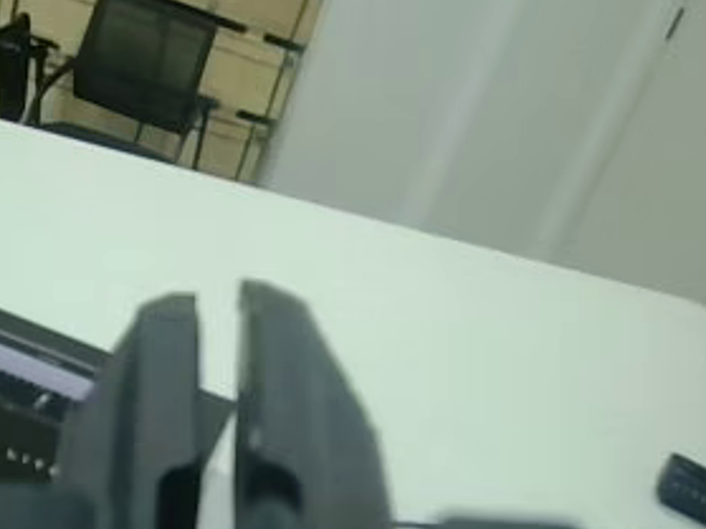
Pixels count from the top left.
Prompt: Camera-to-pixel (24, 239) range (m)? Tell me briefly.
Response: The depth of pixel (24, 239) is 0.4 meters.

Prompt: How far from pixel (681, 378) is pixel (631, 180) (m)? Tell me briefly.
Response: Taking depth into account, pixel (631, 180) and pixel (681, 378) are 2.7 meters apart.

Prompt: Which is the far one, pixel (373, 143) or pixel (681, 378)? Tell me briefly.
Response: Given pixel (373, 143) and pixel (681, 378), the farther one from the lens is pixel (373, 143).

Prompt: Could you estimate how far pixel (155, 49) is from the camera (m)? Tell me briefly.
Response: Pixel (155, 49) lies at roughly 2.4 meters from the camera.

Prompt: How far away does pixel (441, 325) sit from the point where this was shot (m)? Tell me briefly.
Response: Seen from the camera, pixel (441, 325) lies at a depth of 0.5 meters.

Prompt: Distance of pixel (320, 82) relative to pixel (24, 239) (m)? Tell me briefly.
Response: The 3D distance between pixel (24, 239) and pixel (320, 82) comes to 2.6 meters.

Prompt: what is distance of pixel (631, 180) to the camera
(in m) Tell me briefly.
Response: The depth of pixel (631, 180) is 3.2 meters.

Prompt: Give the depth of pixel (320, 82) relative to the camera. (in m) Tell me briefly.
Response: The depth of pixel (320, 82) is 2.9 meters.

